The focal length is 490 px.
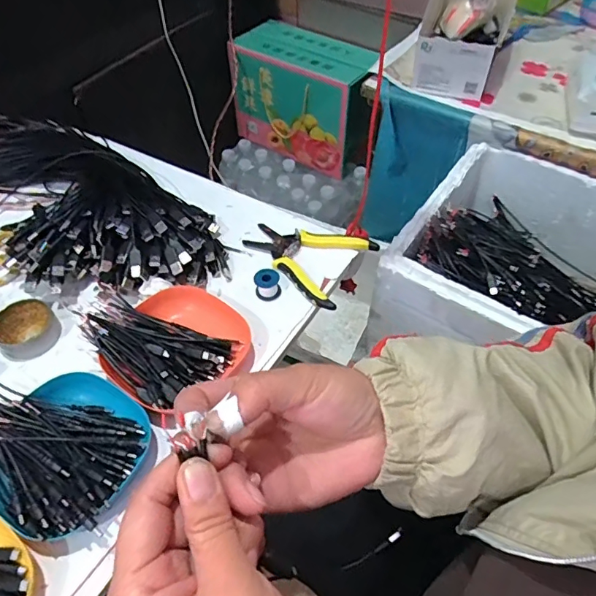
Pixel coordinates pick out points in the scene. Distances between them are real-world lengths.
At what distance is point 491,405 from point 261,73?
1003 mm

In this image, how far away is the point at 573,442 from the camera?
311 mm

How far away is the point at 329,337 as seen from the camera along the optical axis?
112.4cm

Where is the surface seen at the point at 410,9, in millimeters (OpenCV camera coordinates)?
(228, -583, 989)

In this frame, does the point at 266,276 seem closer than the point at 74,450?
No

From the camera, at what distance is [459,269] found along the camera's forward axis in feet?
2.122

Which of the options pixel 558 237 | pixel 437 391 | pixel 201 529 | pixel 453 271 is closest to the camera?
pixel 201 529

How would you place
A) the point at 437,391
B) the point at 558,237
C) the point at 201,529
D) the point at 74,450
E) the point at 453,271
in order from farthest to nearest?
the point at 558,237, the point at 453,271, the point at 74,450, the point at 437,391, the point at 201,529

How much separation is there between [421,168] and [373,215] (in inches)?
5.81

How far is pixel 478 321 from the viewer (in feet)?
2.004

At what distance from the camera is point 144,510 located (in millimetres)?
208

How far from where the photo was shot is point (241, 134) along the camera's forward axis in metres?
1.253

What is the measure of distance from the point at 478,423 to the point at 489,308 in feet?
1.166

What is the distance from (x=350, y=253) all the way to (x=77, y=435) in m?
0.369

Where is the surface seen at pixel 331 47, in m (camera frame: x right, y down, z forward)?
(0.073, -0.548, 1.069)

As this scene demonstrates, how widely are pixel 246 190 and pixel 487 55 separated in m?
0.639

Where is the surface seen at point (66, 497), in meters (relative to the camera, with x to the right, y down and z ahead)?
(-0.189, 0.164, 0.399)

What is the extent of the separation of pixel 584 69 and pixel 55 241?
80.6 centimetres

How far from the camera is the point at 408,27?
3.356ft

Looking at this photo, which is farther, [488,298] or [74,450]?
[488,298]

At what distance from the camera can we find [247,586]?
19.6 centimetres

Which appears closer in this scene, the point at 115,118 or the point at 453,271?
the point at 453,271

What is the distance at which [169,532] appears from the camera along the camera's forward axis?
0.689 feet
